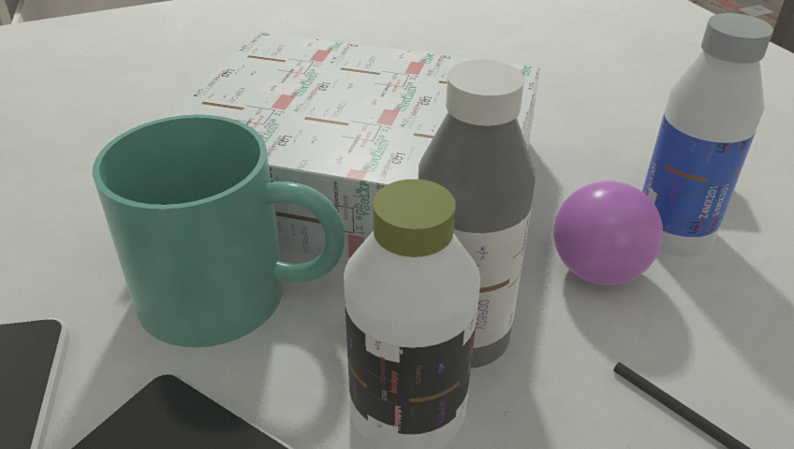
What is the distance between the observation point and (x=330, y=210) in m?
0.34

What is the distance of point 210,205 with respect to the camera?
0.31 metres

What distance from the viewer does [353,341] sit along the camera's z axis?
0.935 feet

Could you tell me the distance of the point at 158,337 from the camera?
1.182 feet

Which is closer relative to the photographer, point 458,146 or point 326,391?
point 458,146

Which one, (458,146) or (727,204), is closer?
(458,146)

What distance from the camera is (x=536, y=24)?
2.202 ft

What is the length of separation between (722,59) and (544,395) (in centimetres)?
18.5

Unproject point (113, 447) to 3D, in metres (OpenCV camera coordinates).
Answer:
(-0.120, 0.095, 0.304)

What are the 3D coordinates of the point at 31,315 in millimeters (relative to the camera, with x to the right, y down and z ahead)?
(-191, 48, 374)

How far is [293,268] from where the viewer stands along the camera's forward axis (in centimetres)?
36.7

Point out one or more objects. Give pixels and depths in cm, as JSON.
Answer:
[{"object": "bottle", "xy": [410, 320], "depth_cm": 26.0}]

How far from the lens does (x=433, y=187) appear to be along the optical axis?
266mm

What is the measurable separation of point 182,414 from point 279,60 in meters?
0.25

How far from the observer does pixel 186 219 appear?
309mm

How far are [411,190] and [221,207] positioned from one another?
9.5 centimetres

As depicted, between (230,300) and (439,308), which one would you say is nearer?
(439,308)

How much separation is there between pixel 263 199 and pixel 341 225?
0.04 metres
